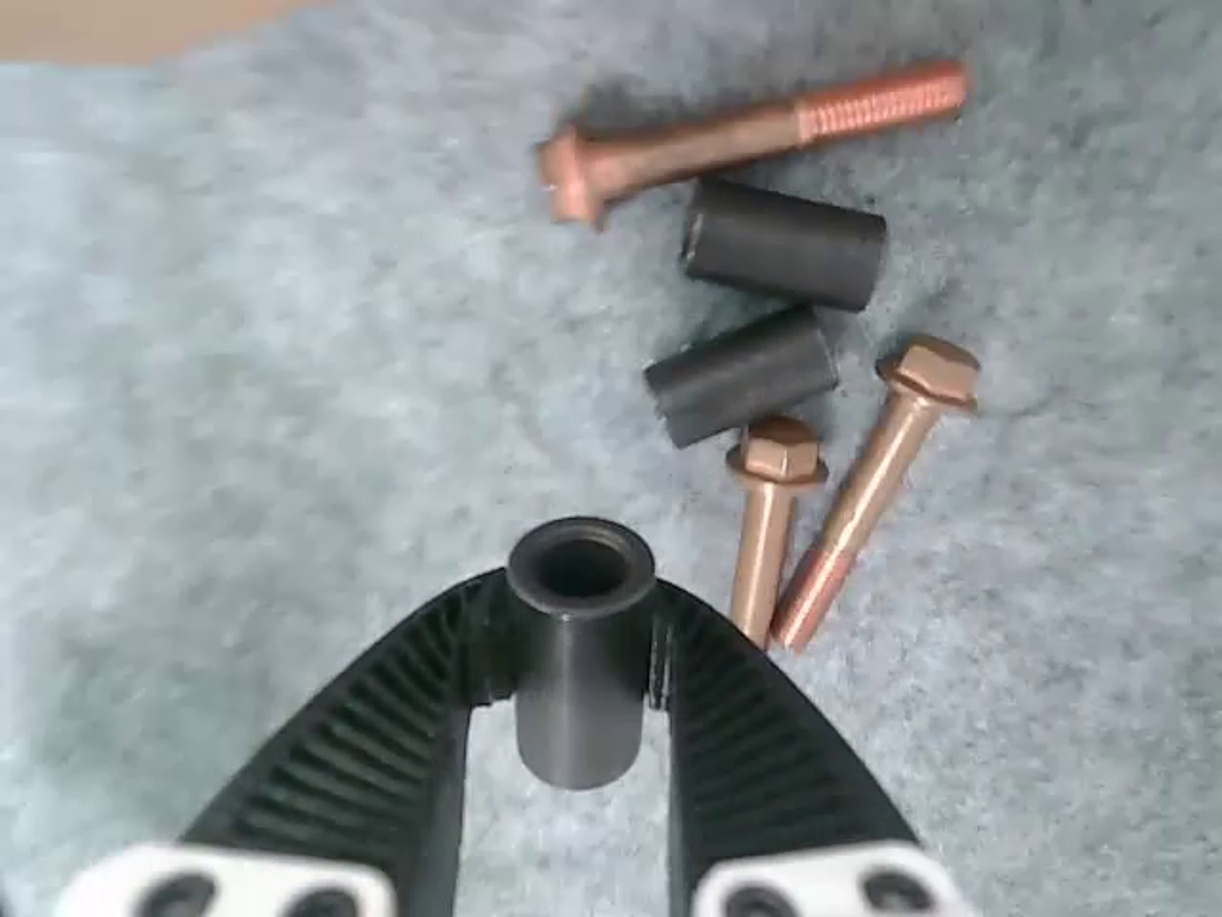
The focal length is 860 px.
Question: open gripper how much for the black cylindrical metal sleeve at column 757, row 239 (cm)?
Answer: 1.7 centimeters

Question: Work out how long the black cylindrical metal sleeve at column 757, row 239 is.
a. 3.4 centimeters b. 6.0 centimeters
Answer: a. 3.4 centimeters

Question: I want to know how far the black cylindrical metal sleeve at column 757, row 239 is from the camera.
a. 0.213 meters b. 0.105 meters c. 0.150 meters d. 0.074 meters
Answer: c. 0.150 meters

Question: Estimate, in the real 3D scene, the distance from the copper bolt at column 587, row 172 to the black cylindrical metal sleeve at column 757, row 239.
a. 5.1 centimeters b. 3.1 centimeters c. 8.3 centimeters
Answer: b. 3.1 centimeters

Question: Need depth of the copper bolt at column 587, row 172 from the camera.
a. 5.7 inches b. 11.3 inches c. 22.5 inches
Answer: a. 5.7 inches

